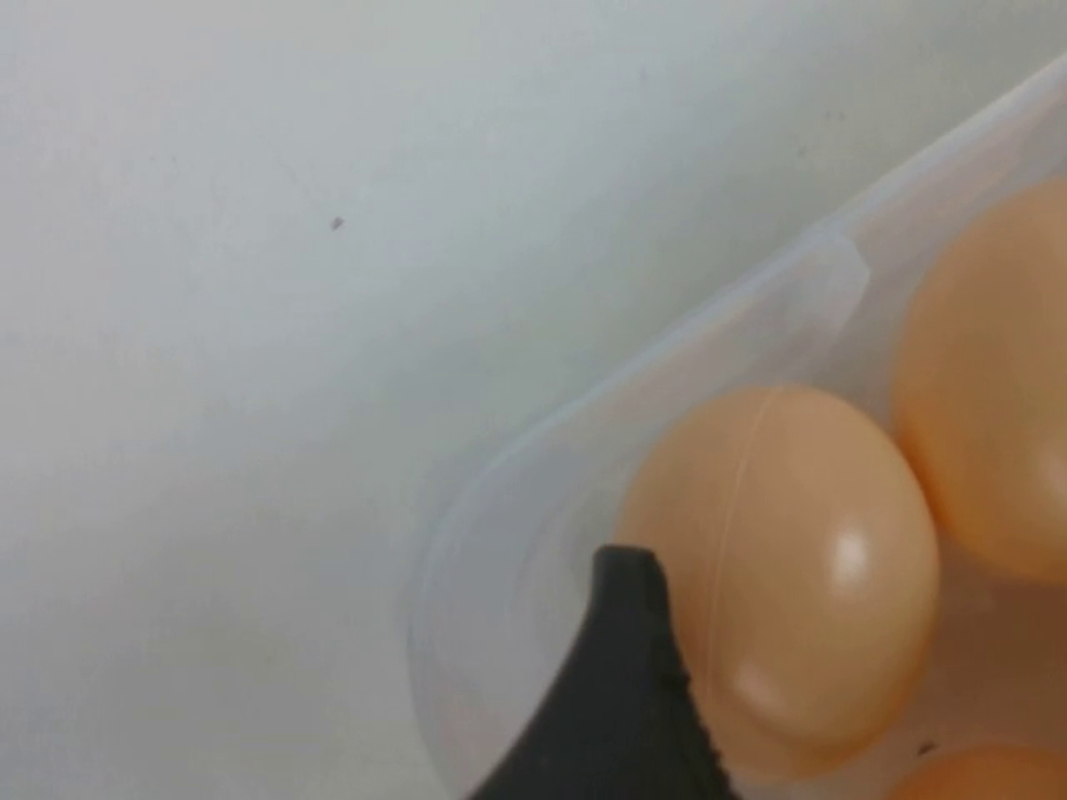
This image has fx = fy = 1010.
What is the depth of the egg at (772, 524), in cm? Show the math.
Physical size ≈ 4.8 cm
Endpoints: (711, 402), (877, 734)
Apparent size = √((877 − 711)² + (734 − 402)²) = 371 px
Distance = focal length × physical size ÷ apparent size = 1010 × 4.8 ÷ 371 = 13.1 cm
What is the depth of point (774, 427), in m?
0.137
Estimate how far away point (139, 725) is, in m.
0.197
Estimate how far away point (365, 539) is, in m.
0.195
